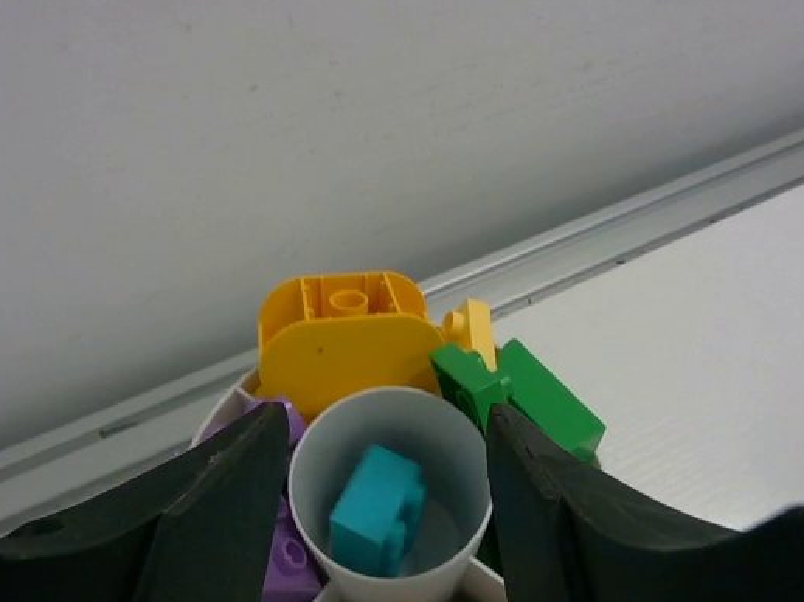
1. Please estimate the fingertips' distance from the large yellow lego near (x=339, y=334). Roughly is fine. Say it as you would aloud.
two inches
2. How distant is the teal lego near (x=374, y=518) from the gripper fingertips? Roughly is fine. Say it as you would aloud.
two inches
